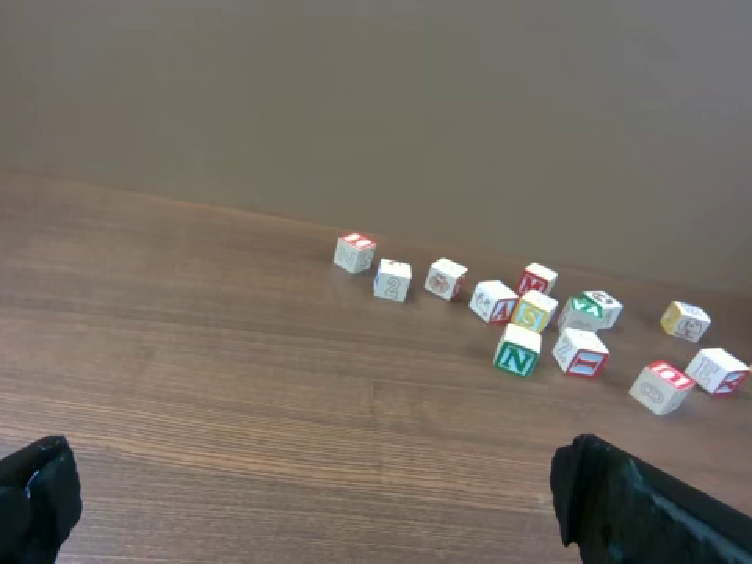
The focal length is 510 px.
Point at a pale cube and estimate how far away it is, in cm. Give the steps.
Position in the image: (495, 298)
Edges: (474, 295), (513, 308)
Span in the image = √((513 − 474)² + (308 − 295)²) = 41 px
Actual span ≈ 3.9 cm
Depth = focal length × actual span ÷ span in the image = 510 × 3.9 ÷ 41 = 48.5 cm
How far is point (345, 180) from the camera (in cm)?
61.5
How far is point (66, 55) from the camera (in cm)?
54.2
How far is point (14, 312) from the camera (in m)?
0.383
